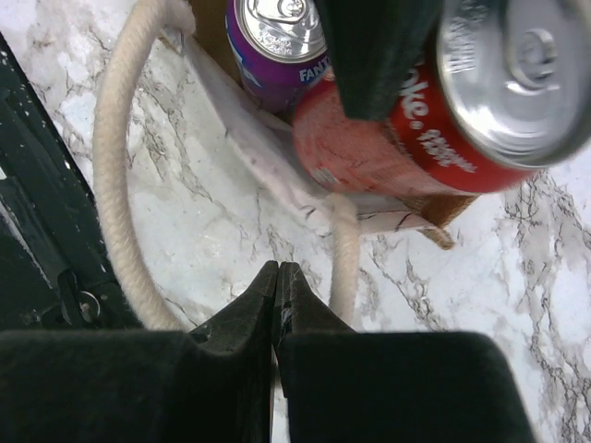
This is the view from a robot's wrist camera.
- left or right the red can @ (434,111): right
